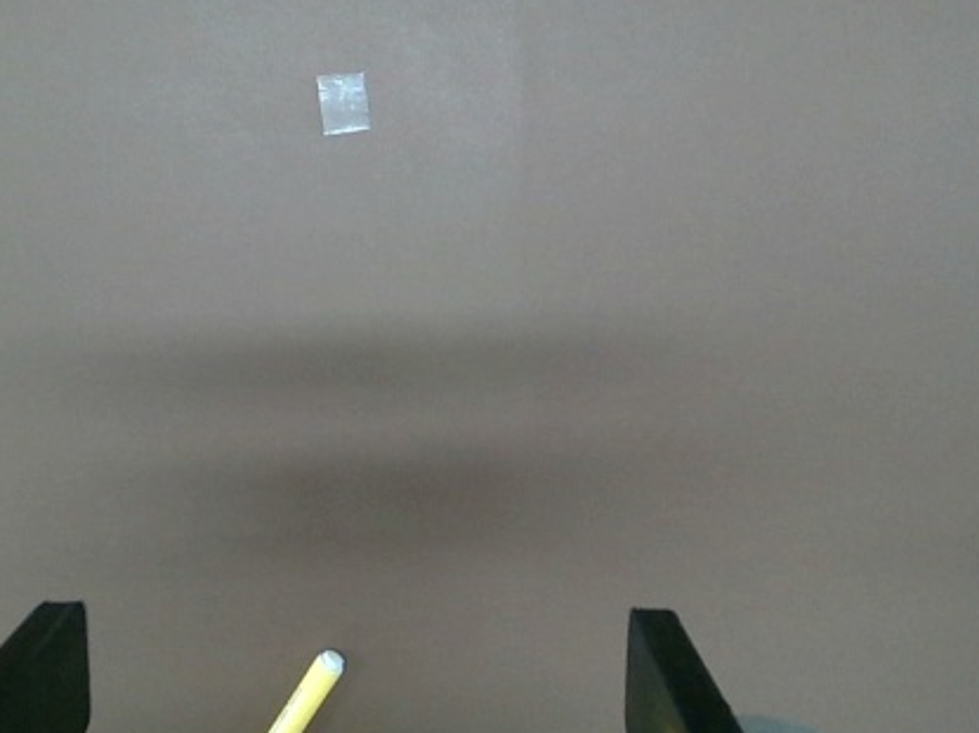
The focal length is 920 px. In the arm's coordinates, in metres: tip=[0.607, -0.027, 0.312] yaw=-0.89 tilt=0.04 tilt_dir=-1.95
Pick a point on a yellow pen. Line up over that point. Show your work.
Yellow pen: at (324, 672)
Where the gripper would land: (385, 324)
Error right in the image ≈ -0.038 m
Error up in the image ≈ -0.188 m
Image right, in the arm's axes = (cos(yaw), sin(yaw)) = (cos(-0.89), sin(-0.89)) = (0.629, -0.777)
Image up, in the arm's axes = (-sin(yaw), cos(yaw)) = (0.777, 0.629)
Move = error right × image right + error up × image up = -0.038 × (0.629, -0.777) + (-0.188) × (0.777, 0.629) = (-0.170, -0.089) m
Goal = tip + move = (0.607, -0.027) + (-0.170, -0.089) = (0.437, -0.116) m
Length of the move = √((-0.170)² + (-0.089)²) = 0.192 m
Lined up to begin with (within 0.02 m)? 0.192 ≥ 0.02, so no
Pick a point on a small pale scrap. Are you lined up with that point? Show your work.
Small pale scrap: at (345, 93)
Where the gripper would land: (385, 324)
Error right in the image ≈ -0.017 m
Error up in the image ≈ 0.119 m
Image right, in the arm's axes = (cos(yaw), sin(yaw)) = (cos(-0.89), sin(-0.89)) = (0.629, -0.777)
Image up, in the arm's axes = (-sin(yaw), cos(yaw)) = (0.777, 0.629)
Move = error right × image right + error up × image up = -0.017 × (0.629, -0.777) + 0.119 × (0.777, 0.629) = (0.082, 0.088) m
Goal = tip + move = (0.607, -0.027) + (0.082, 0.088) = (0.689, 0.061) m
Length of the move = √(0.082² + 0.088²) = 0.120 m
Lined up (within 0.02 m)? 0.120 ≥ 0.02, so no
